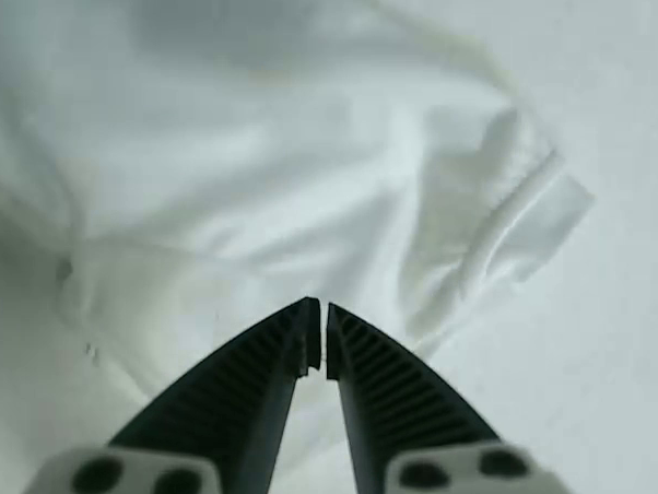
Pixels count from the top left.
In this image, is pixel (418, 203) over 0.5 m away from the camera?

No

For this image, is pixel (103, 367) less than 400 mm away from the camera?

Yes

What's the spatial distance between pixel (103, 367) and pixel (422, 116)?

Roughly 18.3 cm

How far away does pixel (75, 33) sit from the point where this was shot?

Roughly 18.2 cm

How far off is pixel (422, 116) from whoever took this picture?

Roughly 19.3 cm

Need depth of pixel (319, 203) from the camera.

Roughly 20.6 cm

